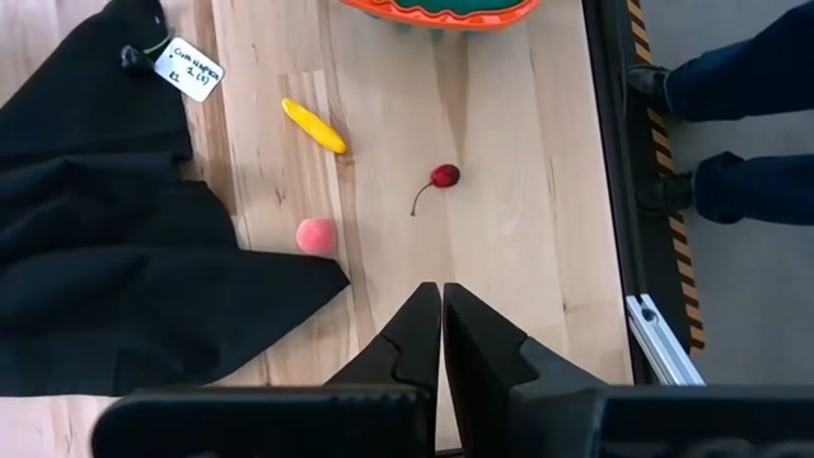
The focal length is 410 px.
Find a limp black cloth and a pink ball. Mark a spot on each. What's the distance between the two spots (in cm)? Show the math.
Limp black cloth: pixel (143, 307), depth ~ 32.6 cm
Pink ball: pixel (318, 229), depth ~ 33.1 cm
Gap across the image ~ 15.3 cm
Depth gap = 33.1 - 32.6 = 0.5 cm
Total distance = sqrt(gap across the image**2 + depth gap**2) = sqrt(15.3**2 + 0.5**2) = 15.3 cm
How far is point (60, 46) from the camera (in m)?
0.34
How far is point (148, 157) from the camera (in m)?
0.30
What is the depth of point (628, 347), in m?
0.35
